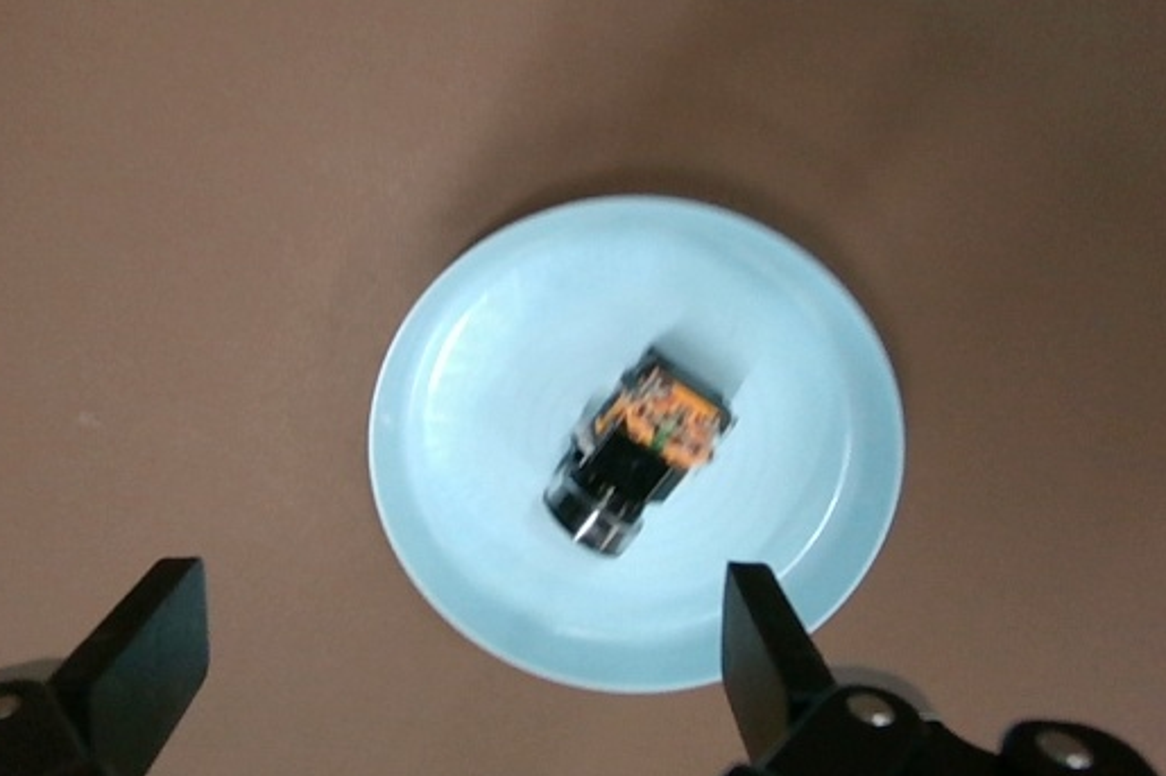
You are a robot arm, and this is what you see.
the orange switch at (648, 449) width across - 3.6 cm.
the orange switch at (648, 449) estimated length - 6.5 cm.
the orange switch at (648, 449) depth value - 28.6 cm.
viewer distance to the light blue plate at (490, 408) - 31.7 cm.
